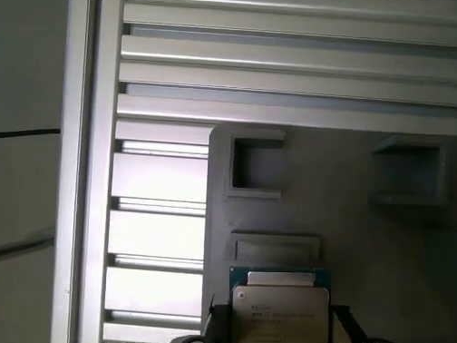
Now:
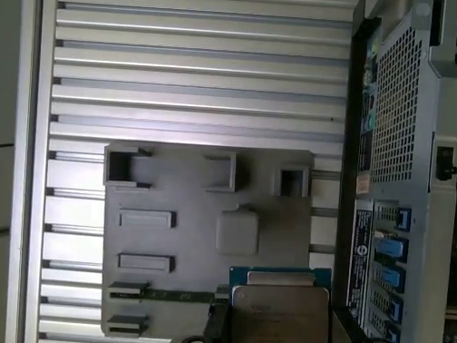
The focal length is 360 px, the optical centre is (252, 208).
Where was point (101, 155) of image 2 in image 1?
[201, 147]
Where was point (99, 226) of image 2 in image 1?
[196, 258]
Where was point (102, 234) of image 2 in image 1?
[200, 270]
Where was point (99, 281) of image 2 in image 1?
hidden
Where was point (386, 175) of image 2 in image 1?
out of view
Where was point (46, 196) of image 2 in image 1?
[110, 210]
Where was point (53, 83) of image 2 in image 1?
[123, 33]
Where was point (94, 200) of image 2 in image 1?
[188, 218]
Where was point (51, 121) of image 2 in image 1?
[119, 94]
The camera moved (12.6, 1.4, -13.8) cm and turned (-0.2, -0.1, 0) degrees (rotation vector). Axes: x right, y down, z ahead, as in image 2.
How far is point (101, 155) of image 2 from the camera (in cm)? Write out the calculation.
Same point in image 1: (201, 147)
Lens distortion: small
With the camera's turn undone = (201, 147) rotated by (0.2, 0.1, 0) degrees = (202, 146)
Shift in x = 202 - 101 = 101 px
Pixels from centre = 202 - 252 = -50 px
Depth = (focal length × move right - pixels from centre × move ahead) / shift = (360 × 12.6 - (-50) × (-13.8)) / 101 = (4536 - 690) / 101 = 3846 / 101 = 38.1 cm
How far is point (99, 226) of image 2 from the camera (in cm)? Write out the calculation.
Same point in image 1: (196, 258)
Lens distortion: small
With the camera's turn undone = (196, 258) rotated by (0.2, 0.1, 0) degrees = (197, 257)
Shift in x = 197 - 99 = 98 px
Pixels from centre = 197 - 252 = -55 px
Depth = (focal length × move right - pixels from centre × move ahead) / shift = (360 × 12.6 - (-55) × (-13.8)) / 98 = (4536 - 759) / 98 = 3777 / 98 = 38.5 cm
